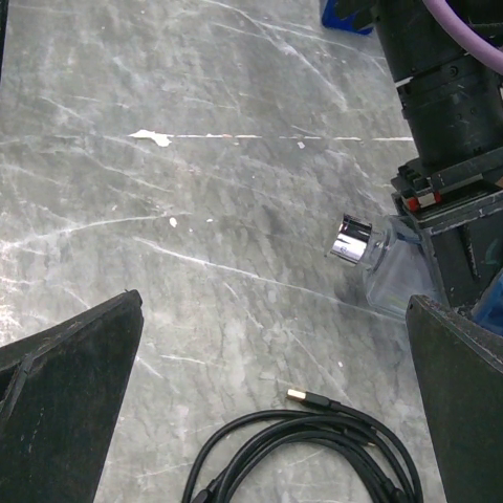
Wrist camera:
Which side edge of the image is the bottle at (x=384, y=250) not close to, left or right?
left
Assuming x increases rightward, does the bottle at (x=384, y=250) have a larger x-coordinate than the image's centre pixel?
yes
